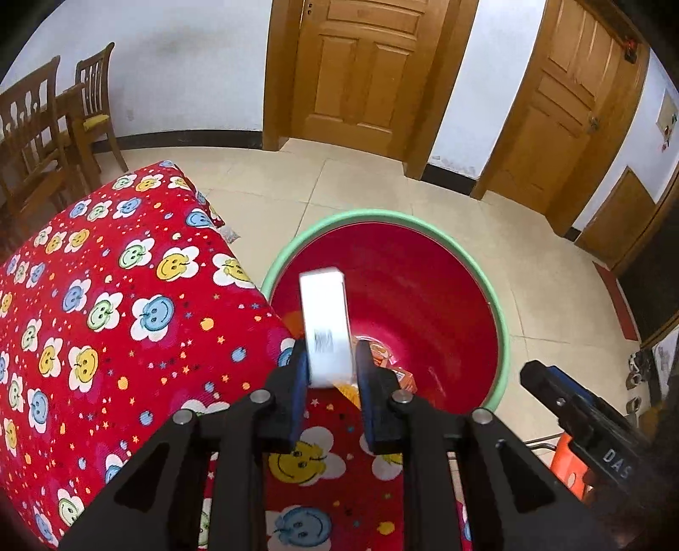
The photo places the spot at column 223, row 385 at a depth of 129 millimetres.
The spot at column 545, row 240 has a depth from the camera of 1359 millimetres.
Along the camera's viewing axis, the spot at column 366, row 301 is 391 millimetres out.
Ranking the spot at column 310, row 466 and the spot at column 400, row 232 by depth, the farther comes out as the spot at column 400, row 232.
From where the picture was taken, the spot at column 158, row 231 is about 194 millimetres away.
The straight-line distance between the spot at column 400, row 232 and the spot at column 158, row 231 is 251 millimetres.
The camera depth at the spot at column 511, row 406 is 669 millimetres.
